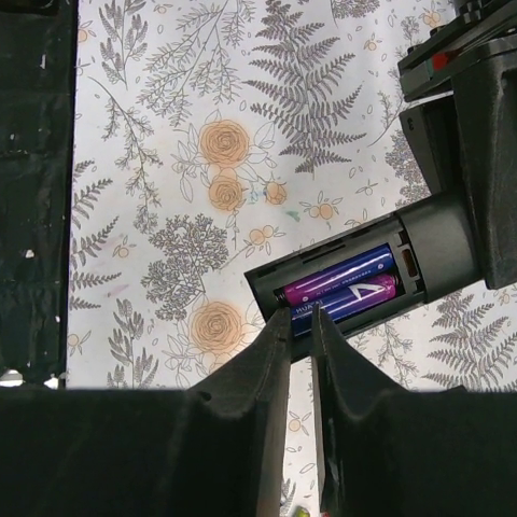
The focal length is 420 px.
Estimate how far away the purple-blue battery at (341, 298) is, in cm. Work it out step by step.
True size ≈ 1.0 cm
Opposite edges: (338, 289), (348, 315)
Size in pixels = √((348 - 338)² + (315 - 289)²) = 28 px
Distance = focal length × true size / size in pixels = 420 × 1.0 / 28 = 15.0 cm
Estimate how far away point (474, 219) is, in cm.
15.7
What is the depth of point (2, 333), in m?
0.30
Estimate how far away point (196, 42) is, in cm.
34.3
